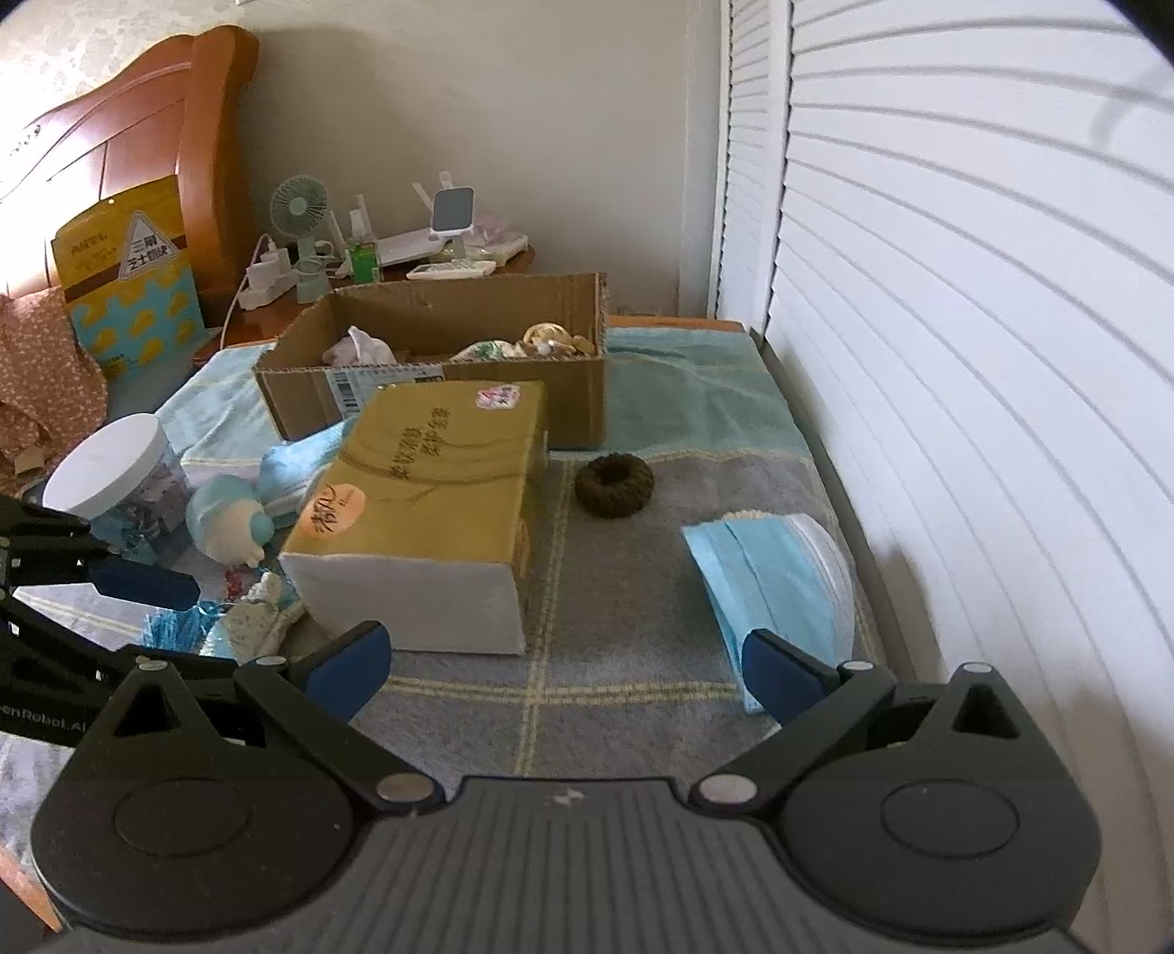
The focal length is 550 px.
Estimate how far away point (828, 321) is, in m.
0.331
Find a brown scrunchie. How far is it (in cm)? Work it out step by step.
Location: (615, 485)
Endpoints: (574, 486), (654, 486)
Span in the image = 654 - 574 = 80 px
True span ≈ 4.2 cm
Depth = focal length * true span / span in the image = 550 * 4.2 / 80 = 28.9 cm
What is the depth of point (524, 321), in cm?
41.1
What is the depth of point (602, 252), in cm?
94.7
